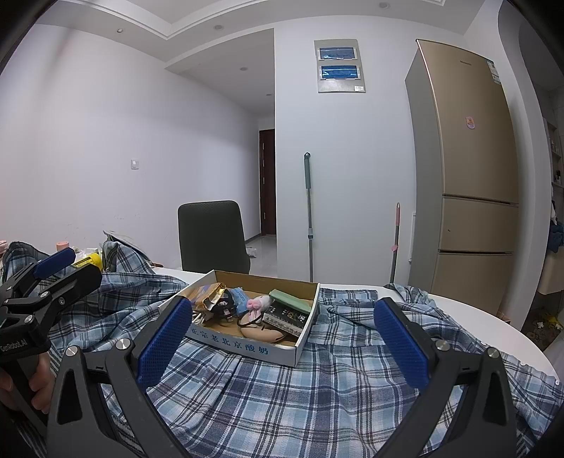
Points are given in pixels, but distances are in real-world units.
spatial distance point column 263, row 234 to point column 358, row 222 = 3.25m.
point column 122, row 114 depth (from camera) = 1.31m.
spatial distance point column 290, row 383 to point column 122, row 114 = 2.19m.
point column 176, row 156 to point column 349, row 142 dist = 1.86m.
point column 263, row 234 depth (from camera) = 4.50m.
